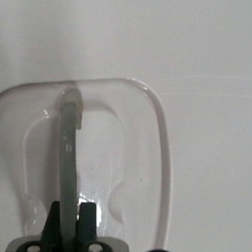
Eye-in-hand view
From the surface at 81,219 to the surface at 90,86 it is 60 millimeters.
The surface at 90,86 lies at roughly 166 millimeters from the camera.
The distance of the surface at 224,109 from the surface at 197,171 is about 40 millimeters.
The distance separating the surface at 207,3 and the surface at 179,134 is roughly 71 millimeters.
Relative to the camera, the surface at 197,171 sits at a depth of 216 millimeters.
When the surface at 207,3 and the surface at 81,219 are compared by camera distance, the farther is the surface at 207,3.
